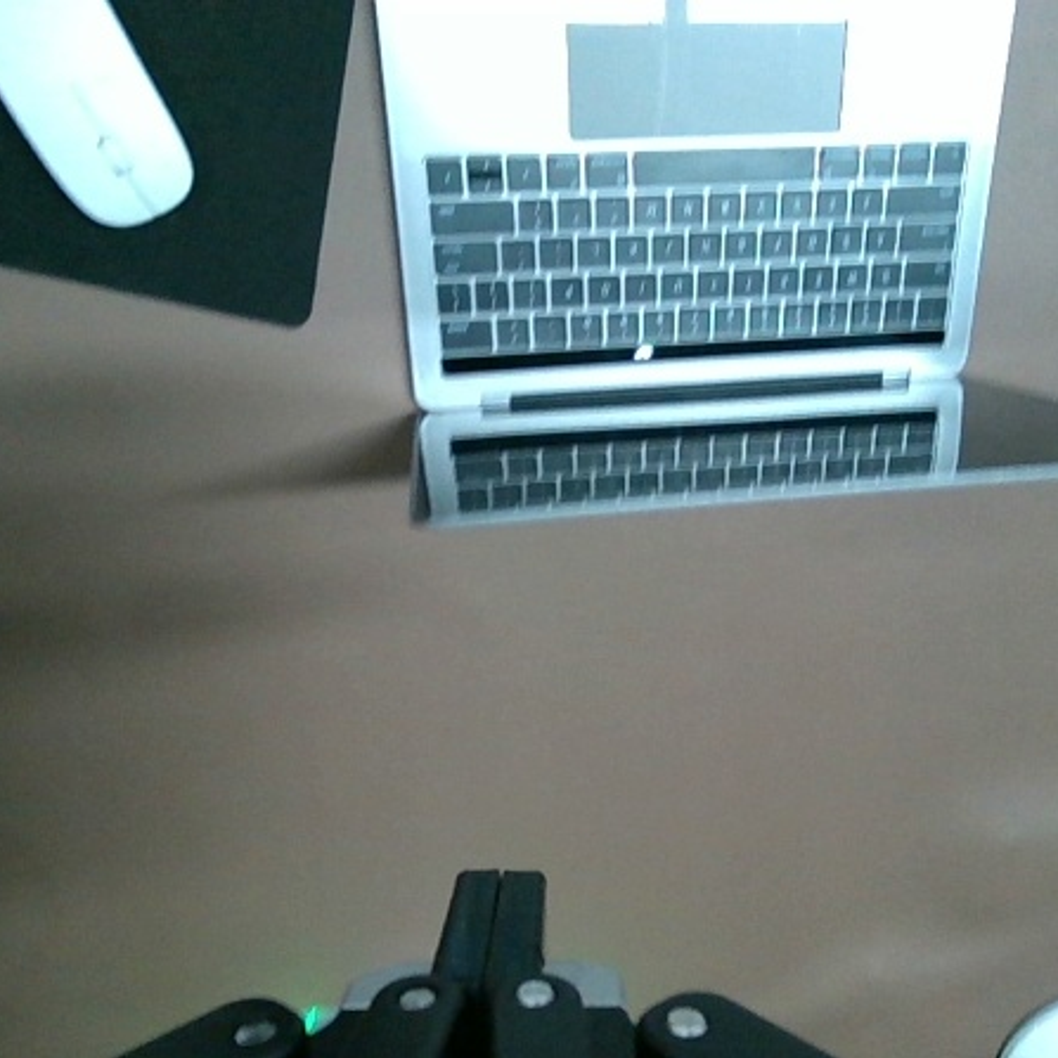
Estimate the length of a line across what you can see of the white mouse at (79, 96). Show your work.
True span ≈ 5.8 cm
Endpoints: (20, 130), (141, 61)
Apparent span = √((141 − 20)² + (130 − 61)²) = 139 px
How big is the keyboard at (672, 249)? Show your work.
True span ≈ 26.9 cm
Endpoints: (435, 265), (954, 232)
Apparent span = √((954 − 435)² + (265 − 232)²) = 520 px
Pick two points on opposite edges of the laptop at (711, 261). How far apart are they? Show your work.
True span ≈ 30.1 cm
Endpoints: (401, 261), (978, 261)
Apparent span = 978 − 401 = 577 px
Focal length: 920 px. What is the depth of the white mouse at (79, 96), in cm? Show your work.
Depth = focal length × true span / apparent span = 920 × 5.8 / 139 = 38.4 cm
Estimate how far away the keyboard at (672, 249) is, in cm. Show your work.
Depth = focal length × true span / apparent span = 920 × 26.9 / 520 = 47.6 cm
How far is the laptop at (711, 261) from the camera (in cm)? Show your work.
Depth = focal length × true span / apparent span = 920 × 30.1 / 577 = 48.0 cm
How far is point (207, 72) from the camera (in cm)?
40.2
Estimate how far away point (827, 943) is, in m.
0.670
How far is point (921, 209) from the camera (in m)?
0.466
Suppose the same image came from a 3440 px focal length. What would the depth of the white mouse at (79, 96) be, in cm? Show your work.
Depth = focal length × true span / apparent span = 3440 × 5.8 / 139 = 143.5 cm
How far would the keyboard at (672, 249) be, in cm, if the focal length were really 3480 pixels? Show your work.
Depth = focal length × true span / apparent span = 3480 × 26.9 / 520 = 180.0 cm
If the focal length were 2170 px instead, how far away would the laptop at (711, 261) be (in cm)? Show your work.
Depth = focal length × true span / apparent span = 2170 × 30.1 / 577 = 113.2 cm
